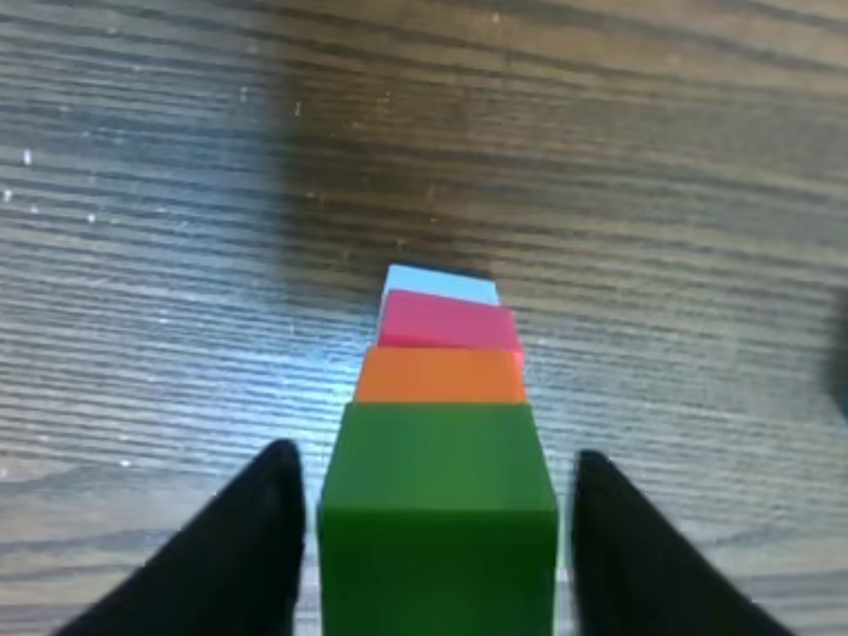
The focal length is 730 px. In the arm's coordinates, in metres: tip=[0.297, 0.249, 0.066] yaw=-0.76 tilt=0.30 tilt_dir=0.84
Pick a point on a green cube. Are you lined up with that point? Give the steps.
Green cube: pixel (436, 489)
Spot straight below the gripper: (429, 486)
Gap right in the image ≈ 0.002 m
Gap up in the image ≈ 0.008 m
Image right, in the arm's axes = (cos(yaw), sin(yaw)) = (cos(-0.76), sin(-0.76)) = (0.725, -0.689)
Image up, in the arm's axes = (-sin(yaw), cos(yaw)) = (0.689, 0.725)
Move = gap right × image right + gap up × image up = 0.002 × (0.725, -0.689) + 0.008 × (0.689, 0.725) = (0.007, 0.004) m
Target = tip + move = (0.297, 0.249) + (0.007, 0.004) = (0.304, 0.253) m
Distance to move = √(0.007² + 0.004²) = 0.008 m
Lined up (within 0.02 m)? 0.008 < 0.02, so yes
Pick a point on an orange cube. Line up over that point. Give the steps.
Orange cube: pixel (440, 373)
Spot straight below the gripper: (429, 486)
Gap right in the image ≈ 0.002 m
Gap up in the image ≈ 0.011 m
Image right, in the arm's axes = (cos(yaw), sin(yaw)) = (cos(-0.76), sin(-0.76)) = (0.725, -0.689)
Image up, in the arm's axes = (-sin(yaw), cos(yaw)) = (0.689, 0.725)
Move = gap right × image right + gap up × image up = 0.002 × (0.725, -0.689) + 0.011 × (0.689, 0.725) = (0.009, 0.007) m
Target = tip + move = (0.297, 0.249) + (0.009, 0.007) = (0.306, 0.256) m
Distance to move = √(0.009² + 0.007²) = 0.011 m
Lined up before the move (within 0.02 m)? 0.011 < 0.02, so yes
